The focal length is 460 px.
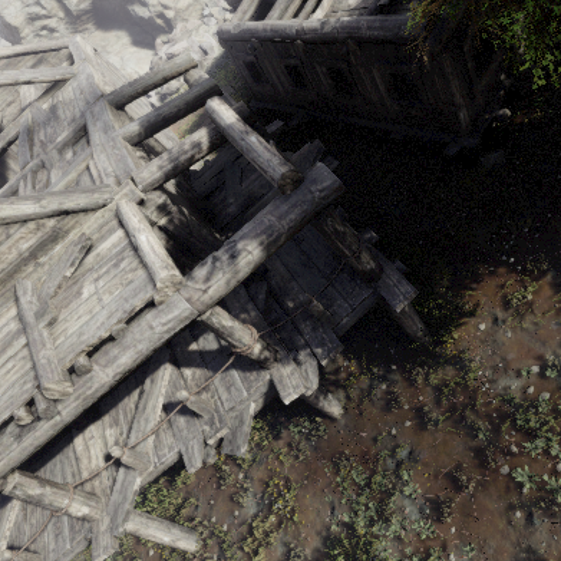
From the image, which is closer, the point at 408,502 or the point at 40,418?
the point at 40,418

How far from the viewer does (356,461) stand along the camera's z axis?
9.28 m

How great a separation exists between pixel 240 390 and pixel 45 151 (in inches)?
309

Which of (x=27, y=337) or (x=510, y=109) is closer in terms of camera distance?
(x=27, y=337)

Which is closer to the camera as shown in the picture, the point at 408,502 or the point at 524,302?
the point at 408,502

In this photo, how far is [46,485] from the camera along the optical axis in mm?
7727

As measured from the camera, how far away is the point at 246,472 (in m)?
10.4

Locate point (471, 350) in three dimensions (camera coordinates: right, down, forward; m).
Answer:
(3.81, 1.41, 9.12)

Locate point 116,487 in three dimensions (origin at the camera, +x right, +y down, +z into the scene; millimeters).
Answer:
(-2984, 3779, 8454)

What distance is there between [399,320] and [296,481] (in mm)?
4051

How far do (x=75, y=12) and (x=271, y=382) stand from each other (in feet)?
85.0

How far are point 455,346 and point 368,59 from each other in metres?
7.14

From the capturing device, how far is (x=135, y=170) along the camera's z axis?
821cm

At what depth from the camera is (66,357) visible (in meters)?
6.96

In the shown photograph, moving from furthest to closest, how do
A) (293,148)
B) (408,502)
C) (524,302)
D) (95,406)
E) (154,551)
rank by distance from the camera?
(293,148), (154,551), (95,406), (524,302), (408,502)

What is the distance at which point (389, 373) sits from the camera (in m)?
9.82

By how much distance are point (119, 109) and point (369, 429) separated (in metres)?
9.65

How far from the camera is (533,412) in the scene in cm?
805

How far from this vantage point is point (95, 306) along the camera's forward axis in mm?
7248

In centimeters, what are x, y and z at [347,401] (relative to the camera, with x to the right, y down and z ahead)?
(147, 263, 1000)

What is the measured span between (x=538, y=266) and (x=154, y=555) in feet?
34.8

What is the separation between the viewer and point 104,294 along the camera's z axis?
728 centimetres

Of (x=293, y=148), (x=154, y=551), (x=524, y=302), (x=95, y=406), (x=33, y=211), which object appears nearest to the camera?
(x=33, y=211)
